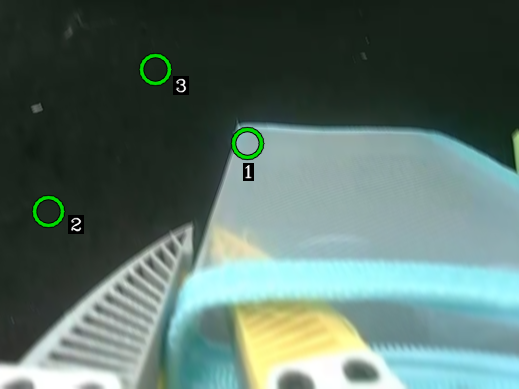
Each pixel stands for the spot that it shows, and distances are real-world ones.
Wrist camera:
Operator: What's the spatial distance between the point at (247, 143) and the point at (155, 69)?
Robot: around 0.078m
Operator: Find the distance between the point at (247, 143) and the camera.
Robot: around 0.246m
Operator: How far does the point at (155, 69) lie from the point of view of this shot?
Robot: around 0.260m
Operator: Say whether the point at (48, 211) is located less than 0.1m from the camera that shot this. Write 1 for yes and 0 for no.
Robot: 0
